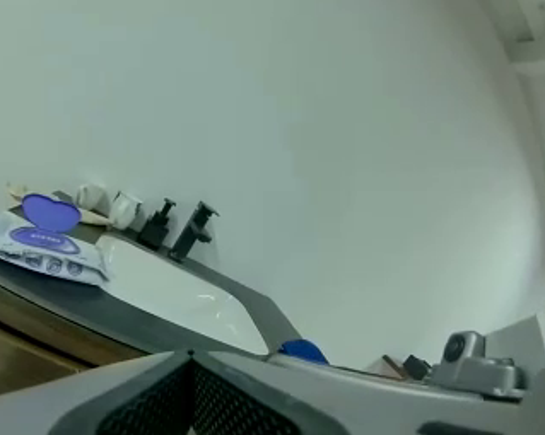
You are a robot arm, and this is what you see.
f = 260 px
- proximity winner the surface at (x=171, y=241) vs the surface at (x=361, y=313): The surface at (x=171, y=241)
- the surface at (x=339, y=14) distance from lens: 79.6 cm
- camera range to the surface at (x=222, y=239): 79.7 cm
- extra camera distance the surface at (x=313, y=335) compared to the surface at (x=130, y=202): 47.9 cm
